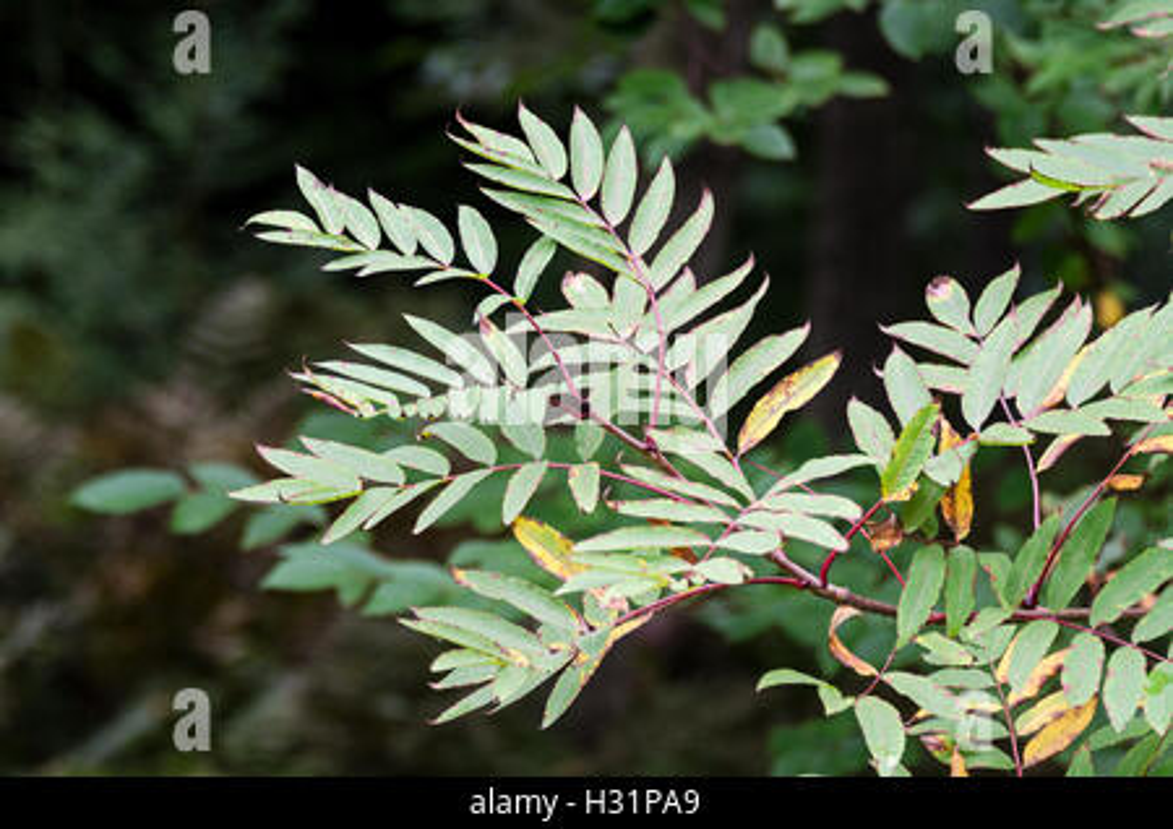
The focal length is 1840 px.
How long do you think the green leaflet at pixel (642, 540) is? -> ~5.0 centimeters.
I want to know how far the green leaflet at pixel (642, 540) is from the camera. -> ~70.2 centimeters.
